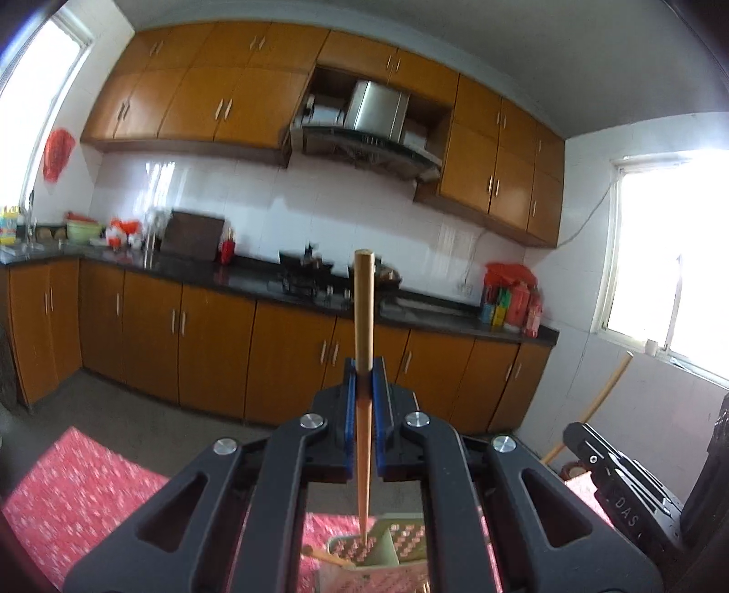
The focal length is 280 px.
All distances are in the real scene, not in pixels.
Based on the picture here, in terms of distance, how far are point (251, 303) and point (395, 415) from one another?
1232 millimetres

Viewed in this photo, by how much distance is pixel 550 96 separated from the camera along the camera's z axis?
1.42 m

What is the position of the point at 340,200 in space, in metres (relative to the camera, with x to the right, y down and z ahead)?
(-0.152, -0.636, 1.760)

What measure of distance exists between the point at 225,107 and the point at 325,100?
738mm

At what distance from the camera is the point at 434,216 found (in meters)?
1.91

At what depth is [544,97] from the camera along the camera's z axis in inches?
57.76

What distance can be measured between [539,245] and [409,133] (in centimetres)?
134.2

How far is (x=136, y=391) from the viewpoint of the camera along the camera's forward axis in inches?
45.72

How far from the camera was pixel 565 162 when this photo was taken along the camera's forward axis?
5.545 ft

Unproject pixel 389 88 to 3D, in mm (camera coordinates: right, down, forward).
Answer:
(159, -1297, 1376)

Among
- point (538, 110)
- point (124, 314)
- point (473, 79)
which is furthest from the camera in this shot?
point (538, 110)

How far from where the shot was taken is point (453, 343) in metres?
1.46

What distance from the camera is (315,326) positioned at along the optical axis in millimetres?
1286

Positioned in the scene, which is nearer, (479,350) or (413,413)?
(413,413)

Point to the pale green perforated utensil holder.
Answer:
[387, 561]

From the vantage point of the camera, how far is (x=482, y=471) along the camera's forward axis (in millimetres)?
65

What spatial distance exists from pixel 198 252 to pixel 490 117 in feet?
7.04

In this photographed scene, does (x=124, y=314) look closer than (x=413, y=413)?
No
